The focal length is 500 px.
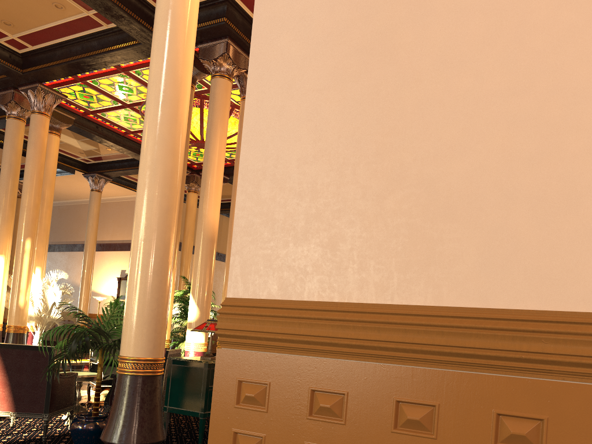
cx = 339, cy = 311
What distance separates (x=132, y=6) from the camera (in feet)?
25.5

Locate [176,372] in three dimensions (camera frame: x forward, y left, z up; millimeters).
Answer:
(5184, 1637, -630)

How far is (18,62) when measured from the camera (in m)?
9.82

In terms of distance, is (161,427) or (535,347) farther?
(161,427)

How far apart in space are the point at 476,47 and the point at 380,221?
63cm

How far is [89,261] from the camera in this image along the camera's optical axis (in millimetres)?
16524

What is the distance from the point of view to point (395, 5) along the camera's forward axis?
1.78 metres

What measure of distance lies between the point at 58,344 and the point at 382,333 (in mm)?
4249

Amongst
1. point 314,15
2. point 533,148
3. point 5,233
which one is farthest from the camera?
point 5,233

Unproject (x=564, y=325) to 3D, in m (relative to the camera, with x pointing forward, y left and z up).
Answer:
(1.45, -0.66, -0.04)

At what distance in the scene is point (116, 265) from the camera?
20972 millimetres

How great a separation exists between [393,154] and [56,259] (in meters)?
24.6

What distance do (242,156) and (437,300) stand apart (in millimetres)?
1001

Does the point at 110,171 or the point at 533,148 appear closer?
the point at 533,148

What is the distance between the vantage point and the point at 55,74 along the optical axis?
9877 millimetres

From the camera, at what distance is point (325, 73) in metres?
1.88

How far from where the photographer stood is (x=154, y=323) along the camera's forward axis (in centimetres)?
411

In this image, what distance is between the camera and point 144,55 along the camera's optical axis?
891 cm

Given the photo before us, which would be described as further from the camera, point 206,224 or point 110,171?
point 110,171

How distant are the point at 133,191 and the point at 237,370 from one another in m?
18.5

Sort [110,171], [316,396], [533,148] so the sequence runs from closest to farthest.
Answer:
[533,148] → [316,396] → [110,171]

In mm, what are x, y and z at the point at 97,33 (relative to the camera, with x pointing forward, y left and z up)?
(8834, 4255, 4881)

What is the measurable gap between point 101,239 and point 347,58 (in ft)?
72.8
